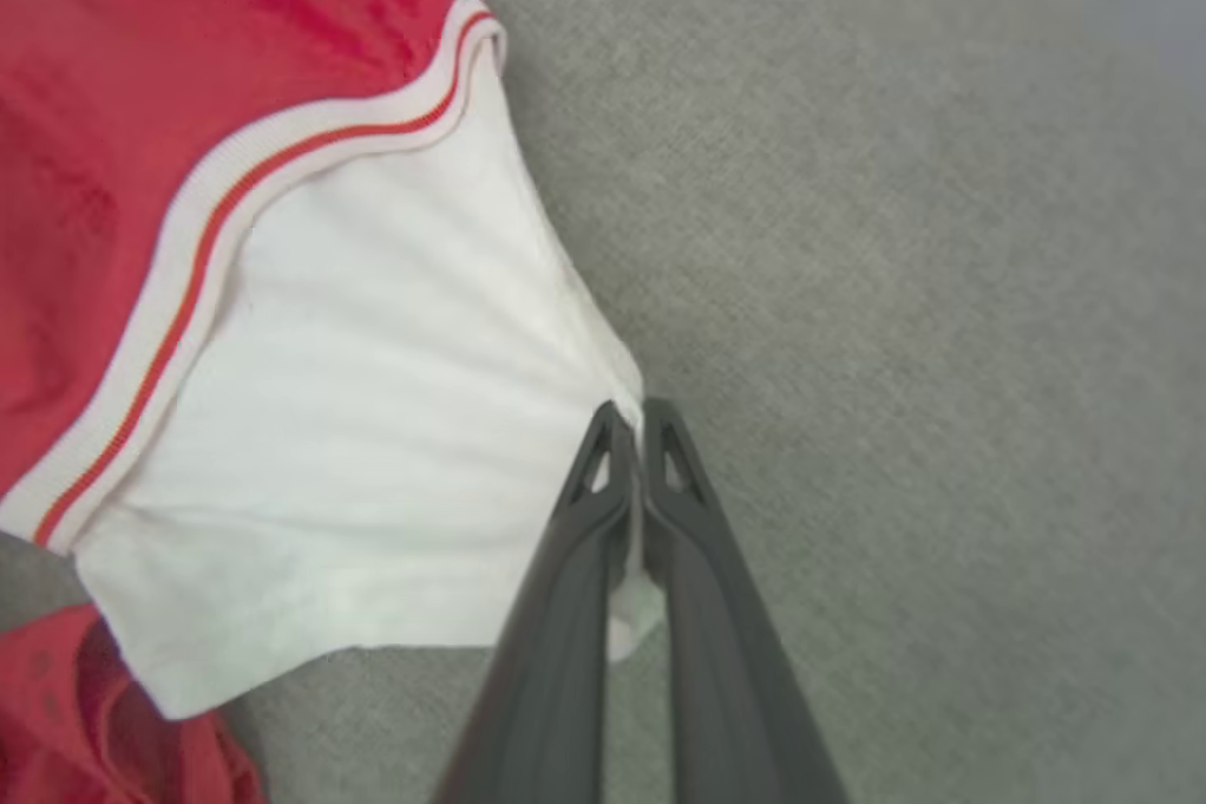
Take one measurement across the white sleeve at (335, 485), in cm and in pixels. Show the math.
True span ≈ 13.2 cm
Endpoints: (172, 717), (538, 199)
Apparent span = √((538 - 172)² + (717 - 199)²) = 634 px
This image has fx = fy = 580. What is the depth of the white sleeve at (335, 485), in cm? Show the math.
Depth = focal length × true span / apparent span = 580 × 13.2 / 634 = 12.1 cm
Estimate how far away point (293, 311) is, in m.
0.127
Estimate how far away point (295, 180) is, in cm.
12.6
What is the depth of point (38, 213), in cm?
12.2
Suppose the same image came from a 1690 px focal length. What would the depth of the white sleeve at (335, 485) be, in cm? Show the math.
Depth = focal length × true span / apparent span = 1690 × 13.2 / 634 = 35.2 cm
